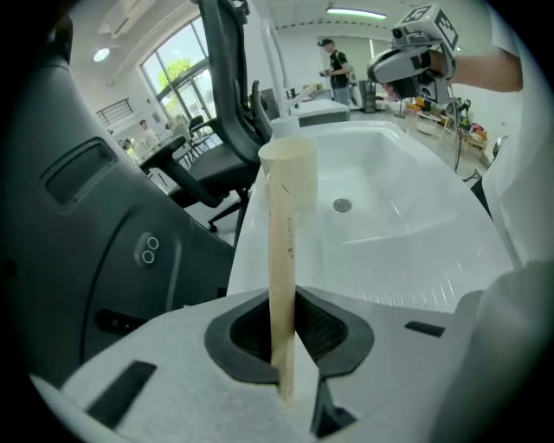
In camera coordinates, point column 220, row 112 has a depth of 291 millimetres.
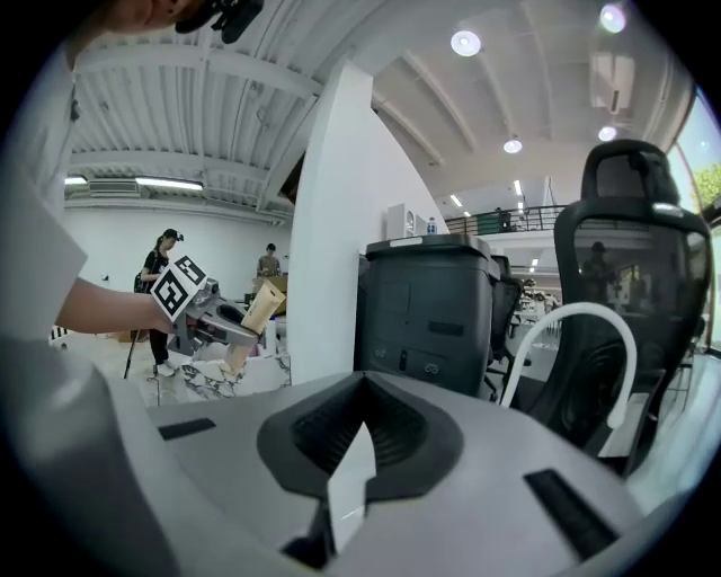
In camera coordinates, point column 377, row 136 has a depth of 1947 millimetres.
